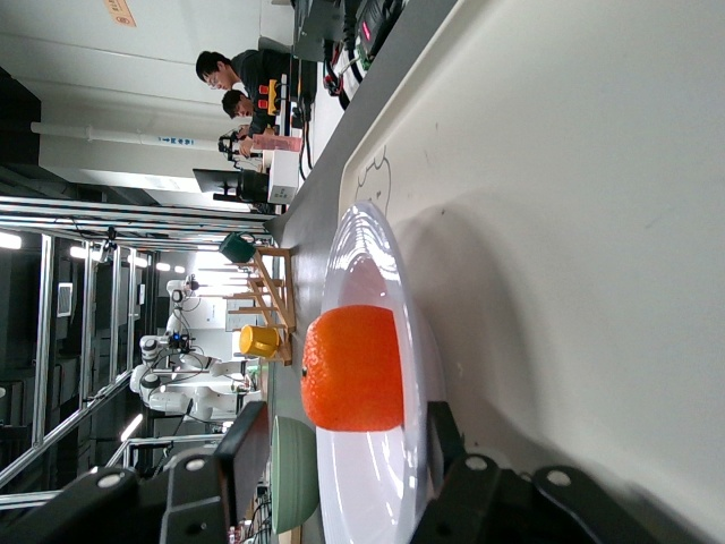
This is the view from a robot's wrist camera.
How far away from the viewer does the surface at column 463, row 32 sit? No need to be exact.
Roughly 0.20 m

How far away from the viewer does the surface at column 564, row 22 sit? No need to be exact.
Roughly 0.14 m

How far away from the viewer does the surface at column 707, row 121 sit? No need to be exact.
Roughly 0.09 m

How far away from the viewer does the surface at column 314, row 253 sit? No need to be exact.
Roughly 0.70 m

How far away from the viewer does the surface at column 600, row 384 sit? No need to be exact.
Roughly 0.11 m

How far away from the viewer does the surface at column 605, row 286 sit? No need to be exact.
Roughly 0.12 m

